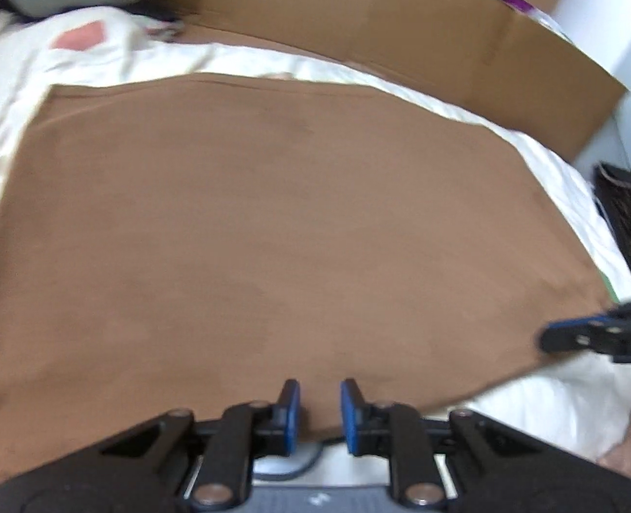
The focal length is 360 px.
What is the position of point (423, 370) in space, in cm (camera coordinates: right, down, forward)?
(5.8, 6.0, 18.0)

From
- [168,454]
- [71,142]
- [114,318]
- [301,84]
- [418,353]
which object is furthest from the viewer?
[301,84]

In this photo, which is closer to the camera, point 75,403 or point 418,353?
point 75,403

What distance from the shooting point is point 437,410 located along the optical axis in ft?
0.544

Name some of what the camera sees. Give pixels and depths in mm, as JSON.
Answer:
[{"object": "white patterned bed sheet", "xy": [541, 398], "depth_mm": 187}, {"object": "brown cloth", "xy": [273, 228], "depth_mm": 216}]

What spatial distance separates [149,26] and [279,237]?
44.6cm

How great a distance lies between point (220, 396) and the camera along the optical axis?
146mm

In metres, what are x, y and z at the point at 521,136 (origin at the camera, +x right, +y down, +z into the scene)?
(0.305, -0.189, 0.453)

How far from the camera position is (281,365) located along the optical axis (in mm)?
163

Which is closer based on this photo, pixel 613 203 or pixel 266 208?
pixel 266 208

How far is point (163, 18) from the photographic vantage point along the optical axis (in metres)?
0.433

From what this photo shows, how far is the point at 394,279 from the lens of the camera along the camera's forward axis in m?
0.215

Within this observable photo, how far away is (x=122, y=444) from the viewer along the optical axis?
0.227 feet

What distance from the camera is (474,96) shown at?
489mm

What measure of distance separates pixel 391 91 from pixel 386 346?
36.3 cm

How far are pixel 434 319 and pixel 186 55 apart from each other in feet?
1.336

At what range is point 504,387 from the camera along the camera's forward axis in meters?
0.186

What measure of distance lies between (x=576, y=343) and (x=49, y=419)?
10.98 inches
